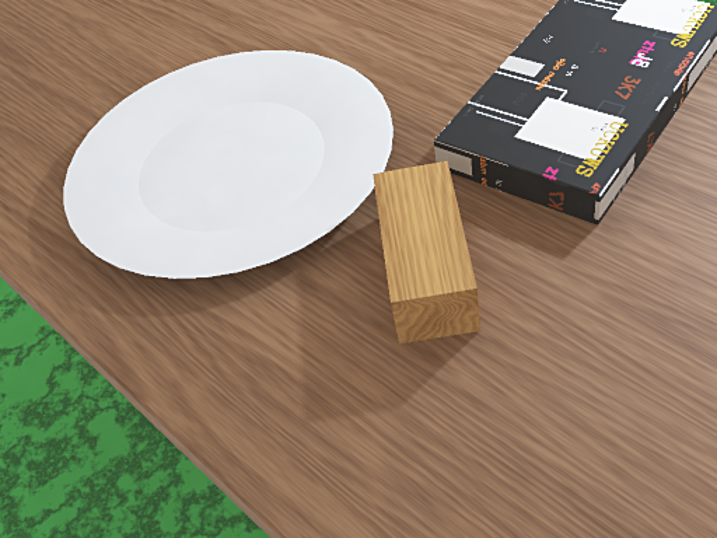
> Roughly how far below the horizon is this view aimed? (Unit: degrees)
48 deg
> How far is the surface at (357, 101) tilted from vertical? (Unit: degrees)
79 deg
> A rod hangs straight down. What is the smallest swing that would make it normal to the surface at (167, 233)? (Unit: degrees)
18 deg
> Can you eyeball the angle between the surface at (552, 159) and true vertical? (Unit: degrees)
90 deg
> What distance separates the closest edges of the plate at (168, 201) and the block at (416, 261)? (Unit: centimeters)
0.9 cm
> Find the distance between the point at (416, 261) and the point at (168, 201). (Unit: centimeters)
21.6 cm
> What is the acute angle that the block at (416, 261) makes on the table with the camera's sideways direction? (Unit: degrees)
85 deg
